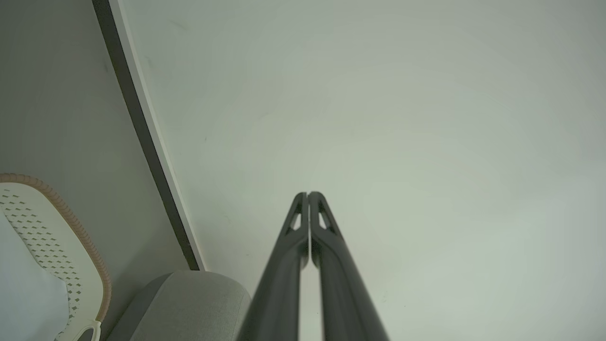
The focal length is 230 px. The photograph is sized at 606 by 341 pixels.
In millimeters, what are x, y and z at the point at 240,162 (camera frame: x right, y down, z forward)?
(-193, -55, 703)

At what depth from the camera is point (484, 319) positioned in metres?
1.09

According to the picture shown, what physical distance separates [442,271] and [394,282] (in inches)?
7.69

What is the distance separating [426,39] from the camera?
20.46 inches

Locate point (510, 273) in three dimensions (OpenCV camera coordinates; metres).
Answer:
(0.851, 0.387, 0.910)

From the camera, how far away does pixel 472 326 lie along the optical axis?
112.8cm

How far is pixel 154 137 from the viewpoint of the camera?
65.9cm

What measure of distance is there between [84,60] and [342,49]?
584mm

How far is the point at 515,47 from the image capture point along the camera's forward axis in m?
0.52

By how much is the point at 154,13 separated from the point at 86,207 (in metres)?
0.47

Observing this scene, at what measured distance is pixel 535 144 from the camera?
633mm

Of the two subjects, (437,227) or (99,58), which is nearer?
(99,58)

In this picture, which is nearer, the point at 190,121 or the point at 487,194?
the point at 190,121

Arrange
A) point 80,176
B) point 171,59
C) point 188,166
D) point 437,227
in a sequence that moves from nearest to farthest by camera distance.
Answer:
point 80,176 → point 171,59 → point 188,166 → point 437,227

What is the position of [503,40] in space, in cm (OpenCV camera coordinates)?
(46.3, -32.5, 51.1)

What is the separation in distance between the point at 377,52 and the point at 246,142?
1.349 ft

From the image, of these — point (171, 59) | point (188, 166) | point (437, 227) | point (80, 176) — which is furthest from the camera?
point (437, 227)

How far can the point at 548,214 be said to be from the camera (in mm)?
747

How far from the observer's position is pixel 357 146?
664mm

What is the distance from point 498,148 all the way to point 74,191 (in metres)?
1.08

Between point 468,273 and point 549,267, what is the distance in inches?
13.01

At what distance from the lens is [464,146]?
2.132ft
